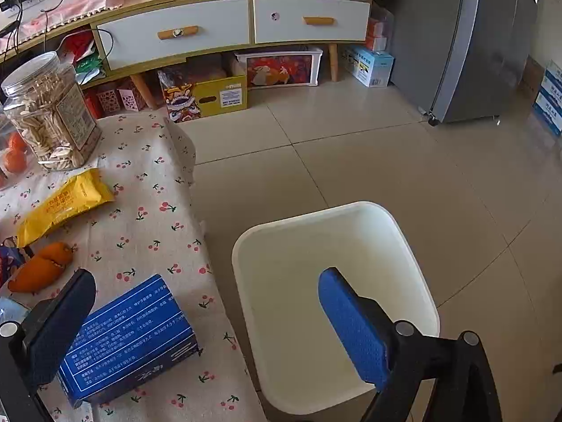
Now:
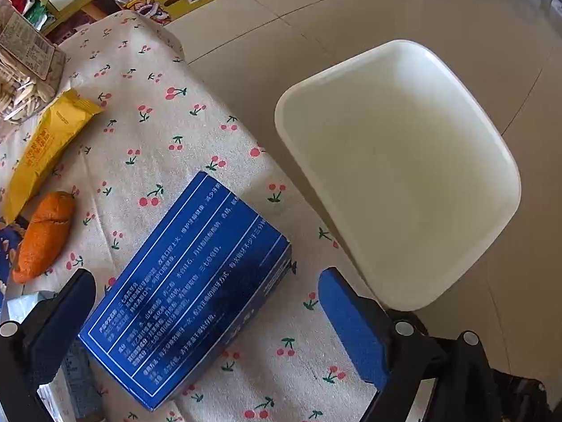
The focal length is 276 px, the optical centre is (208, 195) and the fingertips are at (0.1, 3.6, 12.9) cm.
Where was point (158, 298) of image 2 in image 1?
[107, 336]
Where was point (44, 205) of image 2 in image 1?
[50, 248]
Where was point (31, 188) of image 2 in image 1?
[45, 231]
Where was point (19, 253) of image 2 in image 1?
[20, 271]
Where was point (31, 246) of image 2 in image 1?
[30, 270]
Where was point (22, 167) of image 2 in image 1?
[41, 209]
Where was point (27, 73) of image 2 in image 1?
[69, 140]
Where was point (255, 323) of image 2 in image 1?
[163, 376]
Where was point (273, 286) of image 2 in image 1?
[180, 358]
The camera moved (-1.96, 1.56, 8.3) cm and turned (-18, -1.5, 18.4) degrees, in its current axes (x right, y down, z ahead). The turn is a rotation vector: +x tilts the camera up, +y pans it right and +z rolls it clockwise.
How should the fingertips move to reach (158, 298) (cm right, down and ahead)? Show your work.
Same point in image 1: (107, 336)
Lens distortion: too large to triangulate
Depth ≈ 11.7 cm
Right of the camera ≈ -2.3 cm
Down from the camera ≈ 4.6 cm
Offset = (right, down, depth) - fingertips = (-2.3, 4.6, 11.7) - (0.1, 3.6, 12.9) = (-2.4, 1.0, -1.2) cm
Between the fingers? maybe
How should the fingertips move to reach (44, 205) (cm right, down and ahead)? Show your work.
Same point in image 1: (50, 248)
Lens distortion: large, but it has little effect on this depth
Corrected for the turn = (50, 248) rotated by (18, 1.5, -18.4) degrees = (75, 206)
Parallax in x = 75 - 44 = 31 px
Pixels from centre = 75 - 208 = -133 px
Depth = (focal length × move right - pixels from centre × move ahead) / parallax = (276 × (-1.96) - (-133) × 8.3) / 31 = (-540.96 - (-1103.9)) / 31 = 562.94 / 31 = 18.2 cm
Right of the camera ≈ -12.3 cm
Down from the camera ≈ 0.7 cm
Offset = (right, down, depth) - fingertips = (-12.3, 0.7, 18.2) - (0.1, 3.6, 12.9) = (-12.4, -2.9, 5.3) cm
Between the fingers? no
